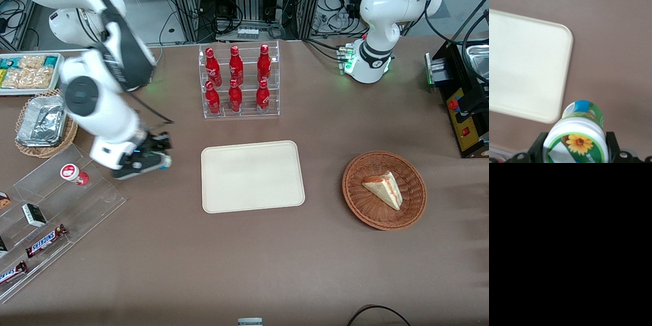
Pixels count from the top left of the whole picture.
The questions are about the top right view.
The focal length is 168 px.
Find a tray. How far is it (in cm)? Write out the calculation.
Position in the image: (499, 63)
Edges: (492, 110), (513, 14)
Size in pixels = sqrt((513 - 492)^2 + (110 - 14)^2) = 98 px
Physical size: about 27.6 cm
Distance = focal length * physical size / size in pixels = 168 * 27.6 / 98 = 47.3 cm
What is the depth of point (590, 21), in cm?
41.2
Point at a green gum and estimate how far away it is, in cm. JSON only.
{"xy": [577, 150], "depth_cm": 12.9}
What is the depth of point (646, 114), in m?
0.455
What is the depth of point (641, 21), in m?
0.404
